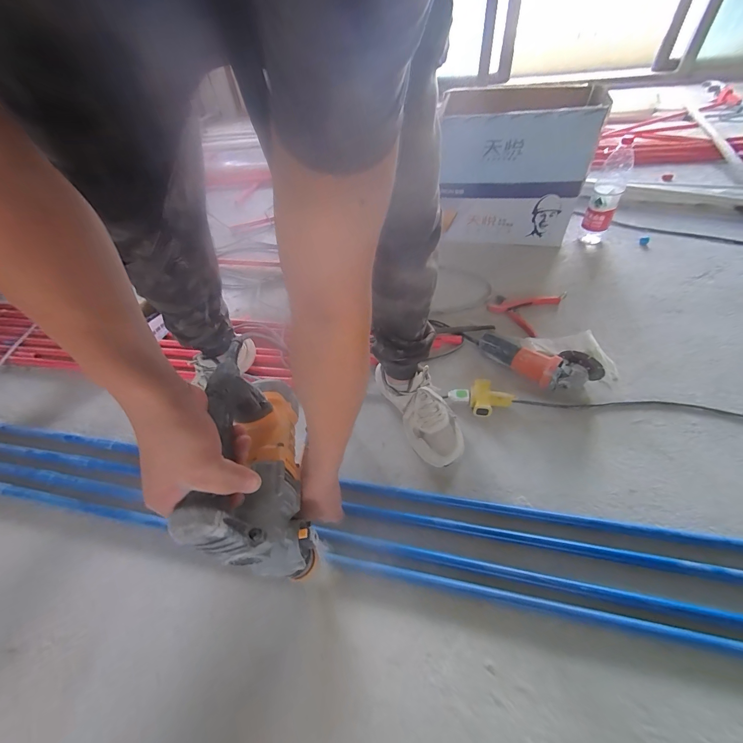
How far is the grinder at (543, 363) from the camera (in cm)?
81.1
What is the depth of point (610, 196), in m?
1.060
